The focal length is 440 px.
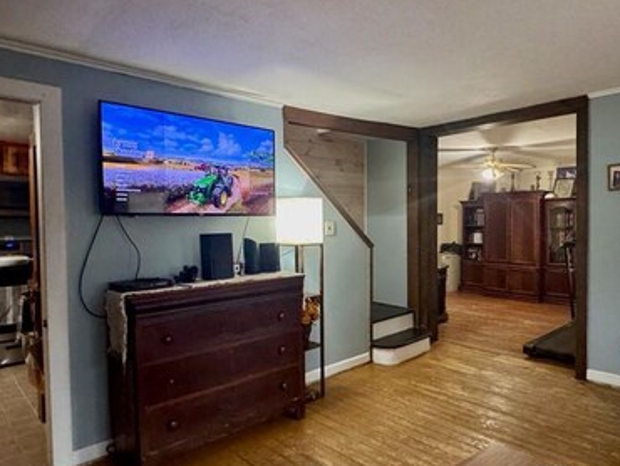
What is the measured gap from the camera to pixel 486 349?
4.18 m

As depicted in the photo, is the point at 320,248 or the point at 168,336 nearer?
the point at 168,336

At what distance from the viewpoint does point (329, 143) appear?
202 inches

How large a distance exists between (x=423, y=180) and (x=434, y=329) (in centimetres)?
157

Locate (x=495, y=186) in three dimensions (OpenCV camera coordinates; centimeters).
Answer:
(333, -82, 742)

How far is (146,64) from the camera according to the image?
9.13 ft

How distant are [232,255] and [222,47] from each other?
1253 millimetres

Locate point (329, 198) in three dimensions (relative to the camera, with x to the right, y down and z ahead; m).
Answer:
(0.19, -0.28, 3.64)

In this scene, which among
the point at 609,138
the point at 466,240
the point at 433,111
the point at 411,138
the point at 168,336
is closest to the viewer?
the point at 168,336

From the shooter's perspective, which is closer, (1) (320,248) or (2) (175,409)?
(2) (175,409)

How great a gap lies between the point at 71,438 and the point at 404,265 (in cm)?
322

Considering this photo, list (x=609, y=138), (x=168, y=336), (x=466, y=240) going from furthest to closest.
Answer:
(x=466, y=240), (x=609, y=138), (x=168, y=336)

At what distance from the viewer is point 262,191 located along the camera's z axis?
3.29 meters

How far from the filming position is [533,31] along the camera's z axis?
2036mm

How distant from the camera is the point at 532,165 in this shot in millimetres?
7005

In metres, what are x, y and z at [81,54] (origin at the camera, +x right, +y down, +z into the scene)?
(-1.19, -0.96, 2.67)

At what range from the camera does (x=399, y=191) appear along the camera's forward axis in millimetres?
4867

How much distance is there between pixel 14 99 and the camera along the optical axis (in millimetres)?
2587

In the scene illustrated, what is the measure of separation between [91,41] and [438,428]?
2.89 m

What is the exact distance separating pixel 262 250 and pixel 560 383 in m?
2.52

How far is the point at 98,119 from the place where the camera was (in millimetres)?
2738

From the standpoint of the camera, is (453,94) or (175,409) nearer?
(175,409)

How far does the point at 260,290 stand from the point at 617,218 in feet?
8.72
